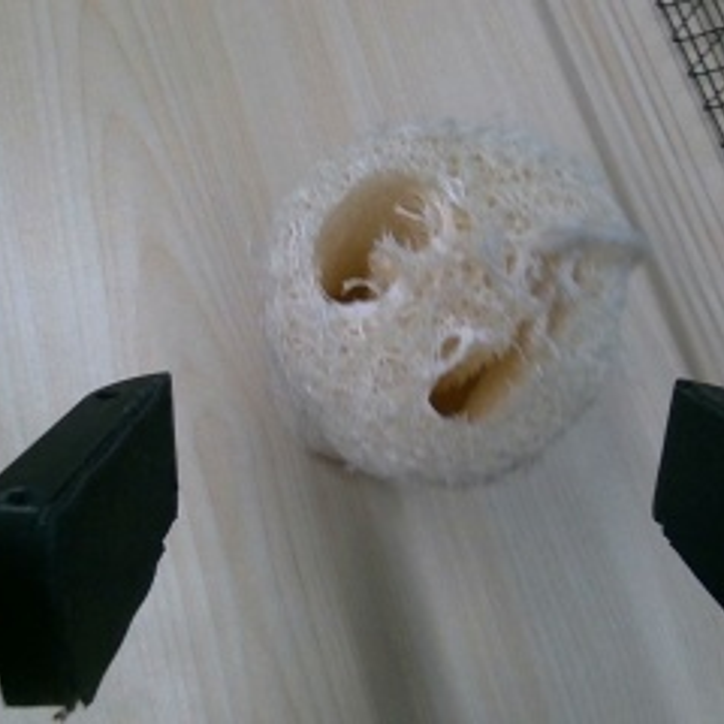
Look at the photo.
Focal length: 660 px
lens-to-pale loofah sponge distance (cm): 10.8
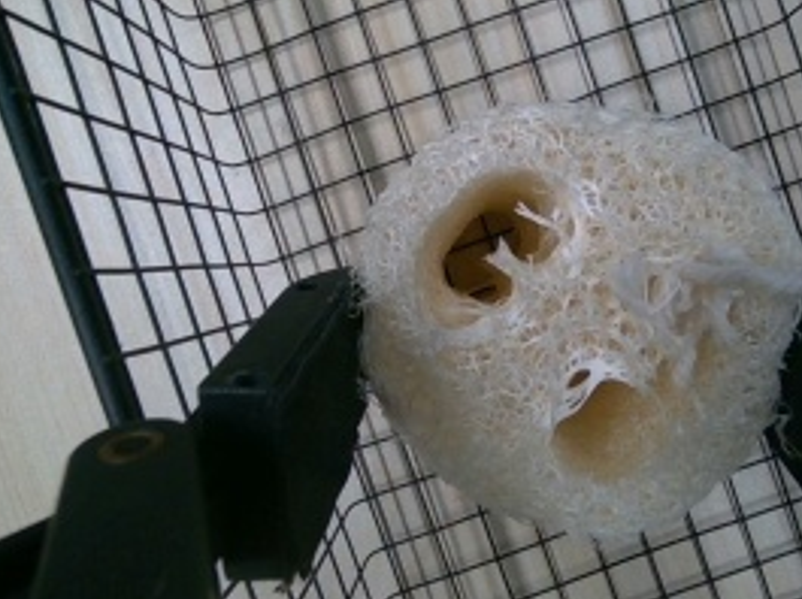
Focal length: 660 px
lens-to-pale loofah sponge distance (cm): 7.6
